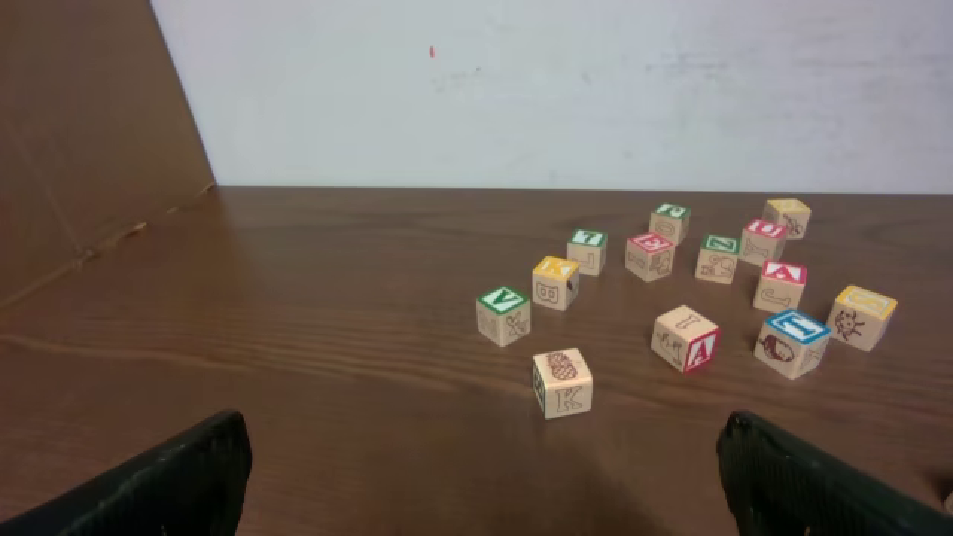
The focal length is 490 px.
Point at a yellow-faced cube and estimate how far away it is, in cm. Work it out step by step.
Location: (861, 313)
Opposite edges: (848, 342), (871, 292)
Span in pixels = sqrt((871 - 848)^2 + (342 - 292)^2) = 55 px
Physical span ≈ 3.9 cm
Distance = focal length * physical span / span in pixels = 490 * 3.9 / 55 = 34.7 cm
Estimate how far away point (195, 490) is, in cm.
8.0
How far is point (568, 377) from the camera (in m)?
0.293
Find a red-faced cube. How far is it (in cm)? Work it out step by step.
Location: (763, 235)
Opposite edges: (756, 263), (767, 221)
Span in pixels = sqrt((767 - 756)^2 + (263 - 221)^2) = 43 px
Physical span ≈ 3.9 cm
Distance = focal length * physical span / span in pixels = 490 * 3.9 / 43 = 44.4 cm
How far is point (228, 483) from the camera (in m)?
0.089
